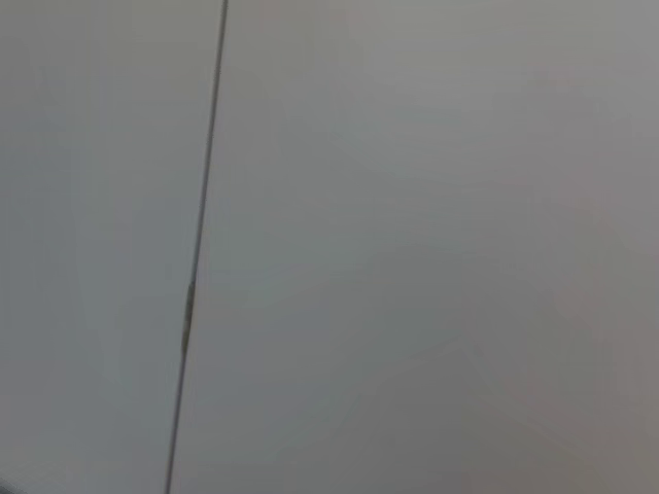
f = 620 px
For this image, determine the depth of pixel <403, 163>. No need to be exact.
Its depth is about 35cm.
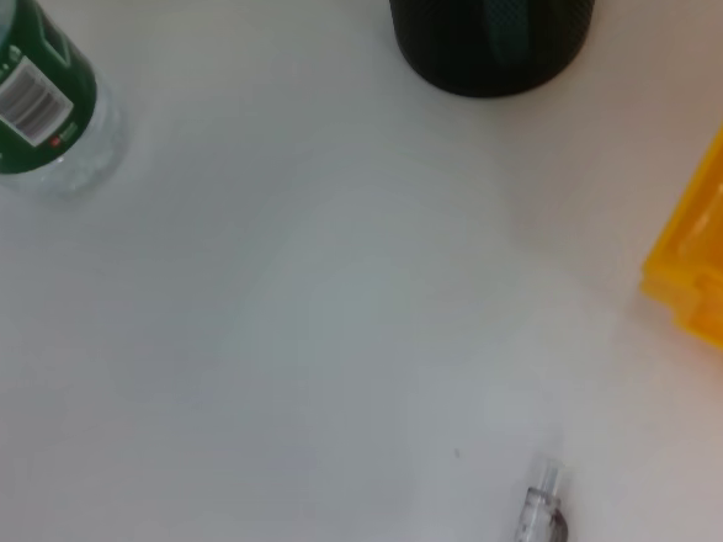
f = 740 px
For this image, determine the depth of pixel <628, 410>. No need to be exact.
Its depth is about 25cm.
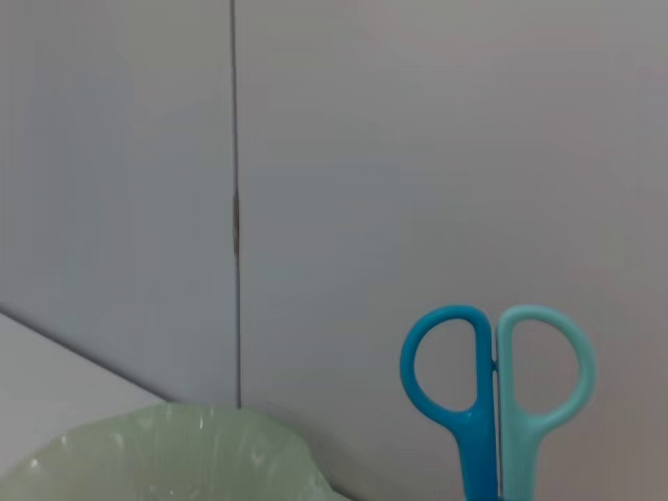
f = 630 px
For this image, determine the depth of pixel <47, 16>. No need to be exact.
Its depth is about 52cm.
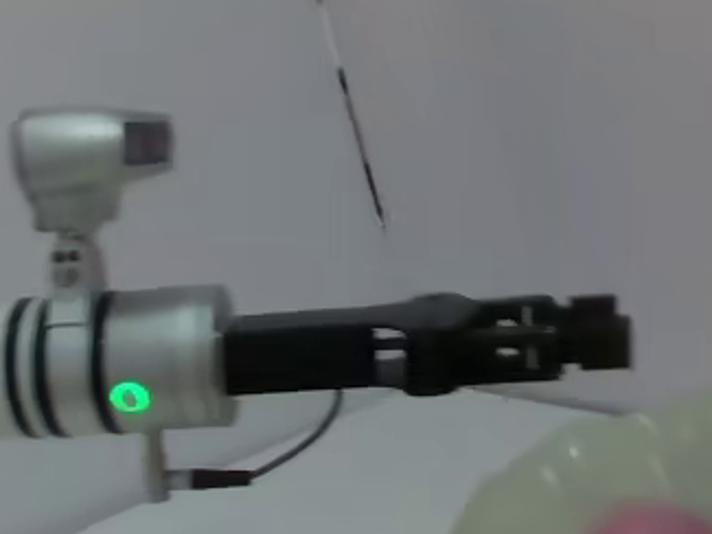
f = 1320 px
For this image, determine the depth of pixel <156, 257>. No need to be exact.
Its depth is about 94cm.
